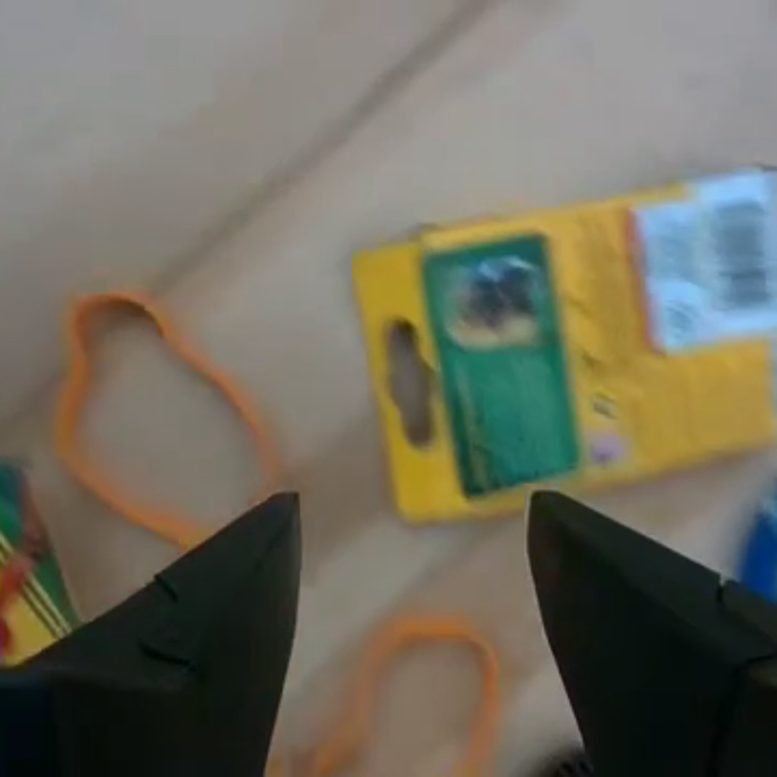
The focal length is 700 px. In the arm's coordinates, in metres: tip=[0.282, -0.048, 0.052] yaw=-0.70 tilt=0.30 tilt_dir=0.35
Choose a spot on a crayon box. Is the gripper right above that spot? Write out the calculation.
Crayon box: pixel (592, 342)
Spot straight below the gripper: (358, 446)
Offset right in the picture ≈ 0.057 m
Offset up in the picture ≈ 0.026 m
Picture right, in the arm's axes = (cos(yaw), sin(yaw)) = (cos(-0.70), sin(-0.70)) = (0.765, -0.644)
Picture up, in the arm's axes = (-sin(yaw), cos(yaw)) = (0.644, 0.765)
Move = offset right · picture right + offset up · picture up = 0.057 · (0.765, -0.644) + 0.026 · (0.644, 0.765) = (0.060, -0.017) m
Target = tip + move = (0.282, -0.048) + (0.060, -0.017) = (0.342, -0.065) m
Length of the move = √(0.060² + (-0.017)²) = 0.062 m
Lined up (within 0.02 m)? 0.062 ≥ 0.02, so no
